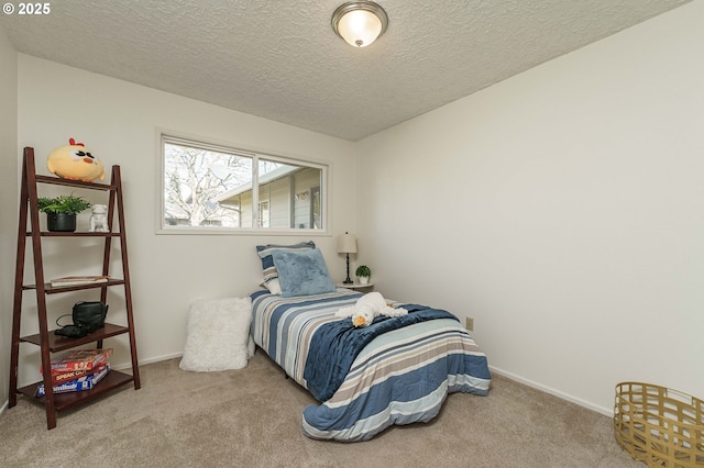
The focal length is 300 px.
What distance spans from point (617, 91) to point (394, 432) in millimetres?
2497

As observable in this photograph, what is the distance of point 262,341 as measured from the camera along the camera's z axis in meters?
2.60

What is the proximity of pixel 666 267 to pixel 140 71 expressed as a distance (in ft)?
12.6

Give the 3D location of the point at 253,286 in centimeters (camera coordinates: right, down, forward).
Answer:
(-104, 55, 318)

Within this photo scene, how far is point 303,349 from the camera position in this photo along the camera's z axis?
2035mm

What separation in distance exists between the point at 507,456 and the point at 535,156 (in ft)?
6.50

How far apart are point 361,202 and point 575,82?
8.04 feet

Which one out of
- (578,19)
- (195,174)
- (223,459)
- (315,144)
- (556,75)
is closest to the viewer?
(223,459)

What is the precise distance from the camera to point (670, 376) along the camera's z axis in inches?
67.3

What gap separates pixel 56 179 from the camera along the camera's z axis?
6.24ft

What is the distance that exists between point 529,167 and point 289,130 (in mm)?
2480

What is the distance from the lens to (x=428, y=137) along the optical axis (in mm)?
3086

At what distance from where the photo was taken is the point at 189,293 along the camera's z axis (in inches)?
111

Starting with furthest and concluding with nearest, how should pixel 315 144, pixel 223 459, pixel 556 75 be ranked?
pixel 315 144 → pixel 556 75 → pixel 223 459

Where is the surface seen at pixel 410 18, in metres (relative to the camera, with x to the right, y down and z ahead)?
(0.35, -1.27, 1.77)

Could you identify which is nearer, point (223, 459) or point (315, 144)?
point (223, 459)

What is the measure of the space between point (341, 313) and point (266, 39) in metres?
1.91

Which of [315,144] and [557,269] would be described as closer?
[557,269]

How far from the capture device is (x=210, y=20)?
180cm

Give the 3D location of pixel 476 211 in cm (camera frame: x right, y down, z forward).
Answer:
(111, -20, 267)

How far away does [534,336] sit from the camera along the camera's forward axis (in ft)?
7.53

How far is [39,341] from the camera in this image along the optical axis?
1.87 metres

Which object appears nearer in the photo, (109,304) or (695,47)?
(695,47)
